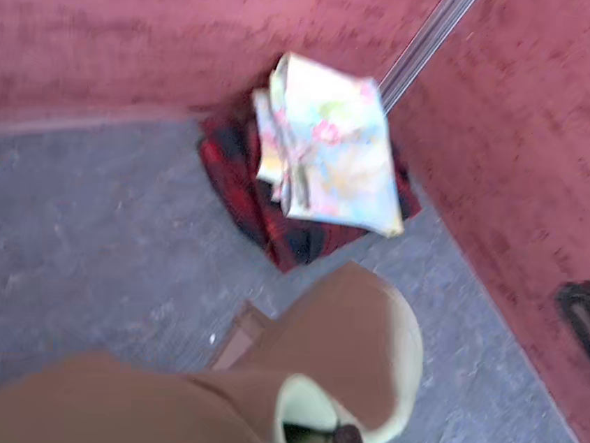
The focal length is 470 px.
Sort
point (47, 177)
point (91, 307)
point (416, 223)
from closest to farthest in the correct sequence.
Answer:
1. point (91, 307)
2. point (47, 177)
3. point (416, 223)

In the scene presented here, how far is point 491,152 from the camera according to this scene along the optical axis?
764mm

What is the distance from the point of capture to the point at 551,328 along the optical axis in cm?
74.1

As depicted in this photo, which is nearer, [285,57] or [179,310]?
[179,310]

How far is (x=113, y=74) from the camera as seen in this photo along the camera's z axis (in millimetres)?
570

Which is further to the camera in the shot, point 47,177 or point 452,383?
point 452,383

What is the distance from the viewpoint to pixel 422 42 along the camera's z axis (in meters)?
0.80

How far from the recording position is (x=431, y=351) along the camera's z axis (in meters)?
0.64

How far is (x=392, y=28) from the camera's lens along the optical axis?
75.3 cm

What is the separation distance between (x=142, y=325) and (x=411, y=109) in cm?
61.4

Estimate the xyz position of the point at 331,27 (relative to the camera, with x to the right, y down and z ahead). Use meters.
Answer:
(0.056, -0.267, 0.673)

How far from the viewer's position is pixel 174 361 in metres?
0.50

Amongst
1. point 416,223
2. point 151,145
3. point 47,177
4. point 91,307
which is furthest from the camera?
point 416,223

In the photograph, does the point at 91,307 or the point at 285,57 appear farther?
the point at 285,57

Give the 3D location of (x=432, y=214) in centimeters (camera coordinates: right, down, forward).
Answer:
(23.7, -1.3, 79.2)

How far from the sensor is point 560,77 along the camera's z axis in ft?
2.15

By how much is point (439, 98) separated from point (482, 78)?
3.52 inches

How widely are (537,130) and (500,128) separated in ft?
0.20

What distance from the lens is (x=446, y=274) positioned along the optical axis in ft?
2.40

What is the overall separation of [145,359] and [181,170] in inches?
8.91

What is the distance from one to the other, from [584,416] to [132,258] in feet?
2.30

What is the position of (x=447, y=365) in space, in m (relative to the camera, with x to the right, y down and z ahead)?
(0.211, 0.181, 0.643)

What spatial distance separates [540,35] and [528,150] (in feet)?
0.54
